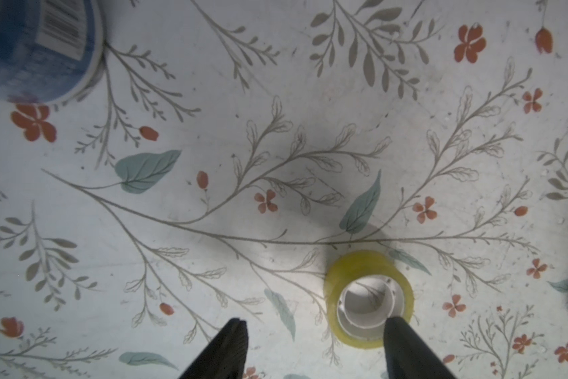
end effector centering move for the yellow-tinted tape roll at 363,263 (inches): right by 1.0, up by 0.3
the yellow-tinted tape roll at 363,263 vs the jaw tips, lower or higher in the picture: higher
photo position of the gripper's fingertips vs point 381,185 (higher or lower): lower
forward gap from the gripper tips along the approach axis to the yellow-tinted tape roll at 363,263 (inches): 1.1
